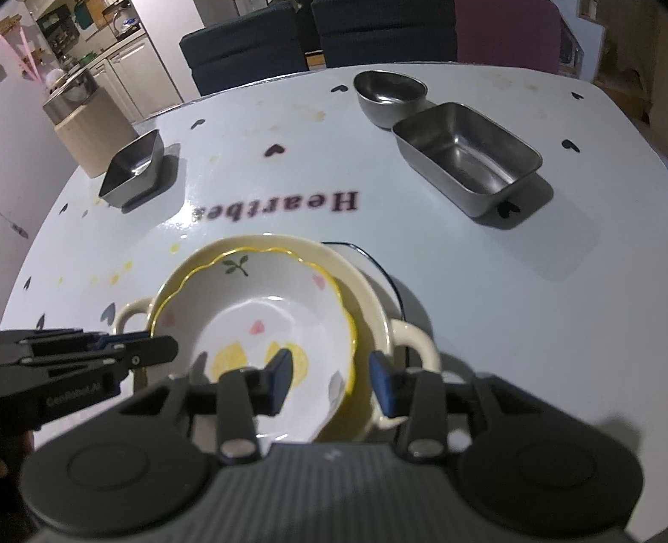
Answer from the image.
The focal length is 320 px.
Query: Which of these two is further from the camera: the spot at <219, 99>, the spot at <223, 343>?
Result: I think the spot at <219, 99>.
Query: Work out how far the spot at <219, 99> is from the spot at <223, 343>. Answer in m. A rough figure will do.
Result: 0.54 m or so.
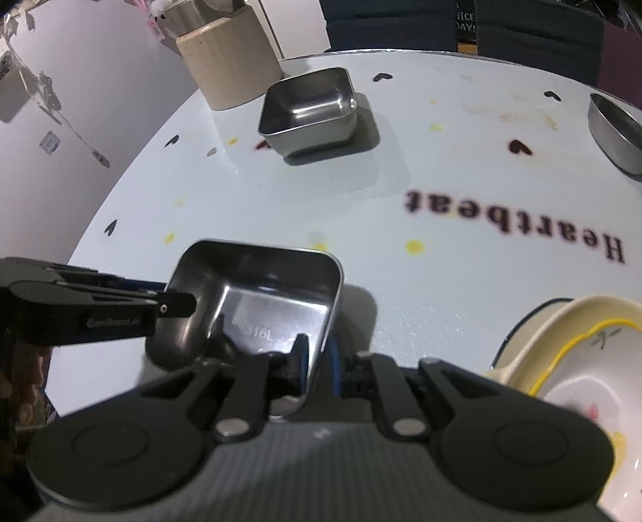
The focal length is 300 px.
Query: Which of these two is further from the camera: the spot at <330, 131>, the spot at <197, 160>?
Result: I think the spot at <197, 160>.
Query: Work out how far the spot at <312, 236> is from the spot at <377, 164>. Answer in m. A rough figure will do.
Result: 0.10 m or so.
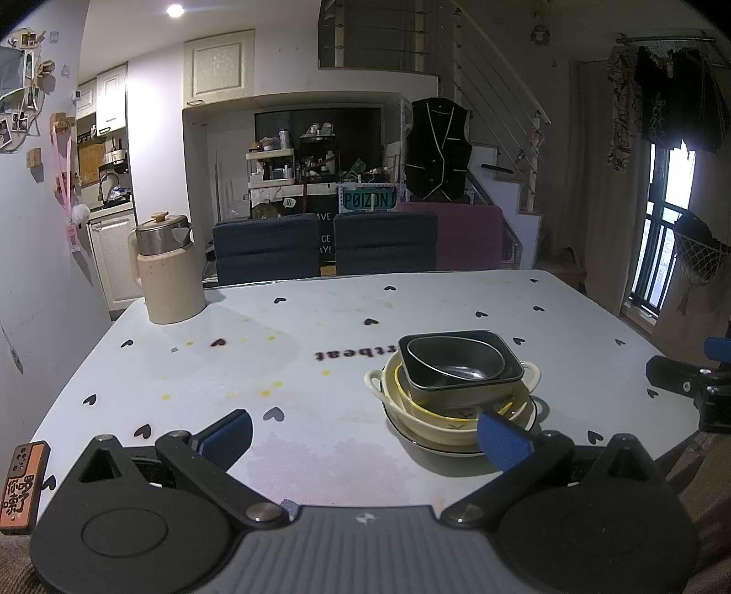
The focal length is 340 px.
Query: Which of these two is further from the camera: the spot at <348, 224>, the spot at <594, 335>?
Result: I think the spot at <348, 224>.
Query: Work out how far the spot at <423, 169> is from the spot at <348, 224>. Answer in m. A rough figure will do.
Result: 1.23 m or so.
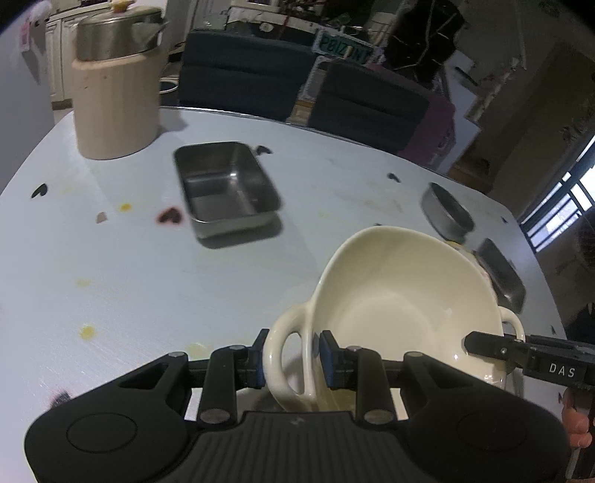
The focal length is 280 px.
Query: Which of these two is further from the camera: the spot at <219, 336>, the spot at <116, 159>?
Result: I think the spot at <116, 159>.
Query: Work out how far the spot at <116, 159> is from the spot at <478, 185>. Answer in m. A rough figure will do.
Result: 3.17 m or so.
